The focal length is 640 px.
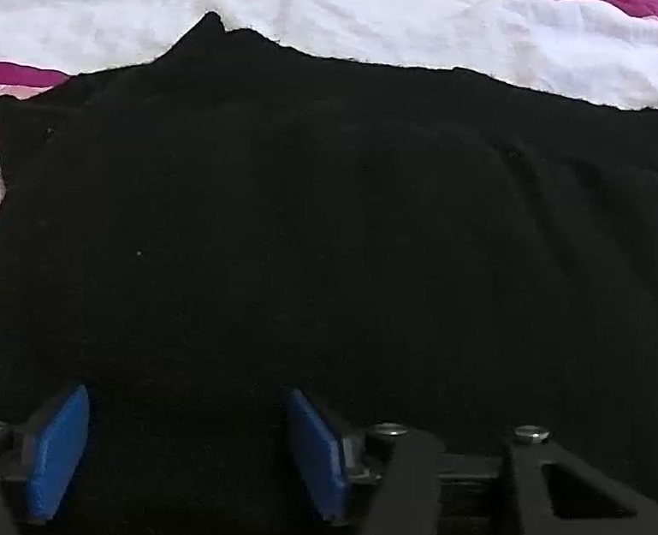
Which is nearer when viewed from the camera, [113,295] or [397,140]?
[113,295]

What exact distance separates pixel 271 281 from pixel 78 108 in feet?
0.437

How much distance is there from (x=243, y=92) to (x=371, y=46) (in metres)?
0.114

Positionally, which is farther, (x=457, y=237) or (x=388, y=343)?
(x=457, y=237)

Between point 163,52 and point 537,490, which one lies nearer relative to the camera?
point 537,490

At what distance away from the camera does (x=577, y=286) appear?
20.4cm

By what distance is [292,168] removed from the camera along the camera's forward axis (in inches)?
8.22

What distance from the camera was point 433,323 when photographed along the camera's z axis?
18.0 centimetres

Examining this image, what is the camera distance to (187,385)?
149 millimetres

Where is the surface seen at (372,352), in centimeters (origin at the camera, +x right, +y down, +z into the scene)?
(1.2, 2.2, 16.8)

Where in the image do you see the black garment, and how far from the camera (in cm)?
[363, 261], 18.7 cm

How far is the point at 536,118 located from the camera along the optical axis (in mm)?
309

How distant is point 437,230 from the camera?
0.667 feet

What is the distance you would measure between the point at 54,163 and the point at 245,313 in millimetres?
87

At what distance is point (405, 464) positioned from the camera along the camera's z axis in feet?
0.309

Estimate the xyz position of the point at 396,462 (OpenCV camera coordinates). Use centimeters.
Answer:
(1.1, 2.9, 9.5)

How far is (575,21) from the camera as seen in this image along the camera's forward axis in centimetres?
42.9

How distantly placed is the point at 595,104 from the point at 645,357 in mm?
202
